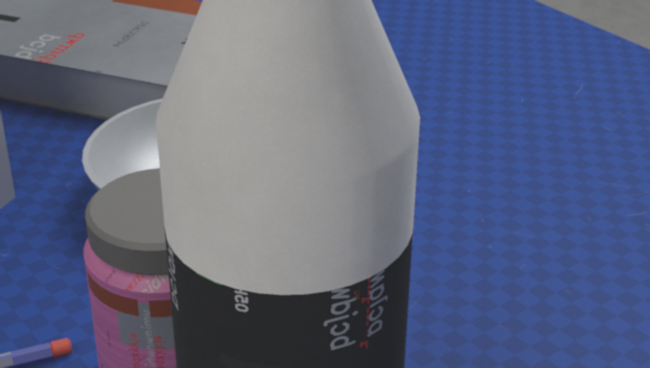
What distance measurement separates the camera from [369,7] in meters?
0.291

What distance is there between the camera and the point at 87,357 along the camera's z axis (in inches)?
19.74

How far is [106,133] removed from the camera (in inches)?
24.30

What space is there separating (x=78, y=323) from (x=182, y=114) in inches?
10.15

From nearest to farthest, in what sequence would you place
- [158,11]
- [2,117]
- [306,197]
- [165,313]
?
[306,197]
[165,313]
[2,117]
[158,11]

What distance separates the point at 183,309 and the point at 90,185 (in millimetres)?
317

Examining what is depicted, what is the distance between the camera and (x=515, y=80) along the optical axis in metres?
0.742

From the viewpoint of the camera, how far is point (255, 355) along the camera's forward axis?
0.314 m

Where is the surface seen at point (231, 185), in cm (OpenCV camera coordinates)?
(-2.4, 0.0, 28.5)

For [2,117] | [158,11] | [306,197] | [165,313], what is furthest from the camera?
[158,11]

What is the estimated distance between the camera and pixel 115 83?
26.60 inches

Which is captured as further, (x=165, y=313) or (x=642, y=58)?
(x=642, y=58)

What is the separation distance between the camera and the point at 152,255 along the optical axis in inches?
16.11

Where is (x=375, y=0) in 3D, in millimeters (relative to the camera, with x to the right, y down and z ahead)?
(40, -145, 858)

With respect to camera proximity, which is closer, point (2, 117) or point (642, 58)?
point (2, 117)

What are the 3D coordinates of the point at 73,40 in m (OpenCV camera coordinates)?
(-0.166, -0.094, 0.714)

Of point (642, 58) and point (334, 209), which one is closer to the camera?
point (334, 209)

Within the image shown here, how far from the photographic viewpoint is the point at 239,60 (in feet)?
0.916

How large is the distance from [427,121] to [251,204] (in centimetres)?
41.8

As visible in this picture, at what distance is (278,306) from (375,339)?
0.119ft

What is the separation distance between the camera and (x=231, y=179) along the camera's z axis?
28.4 centimetres

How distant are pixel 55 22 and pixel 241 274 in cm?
48.4

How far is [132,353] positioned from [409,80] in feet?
1.192
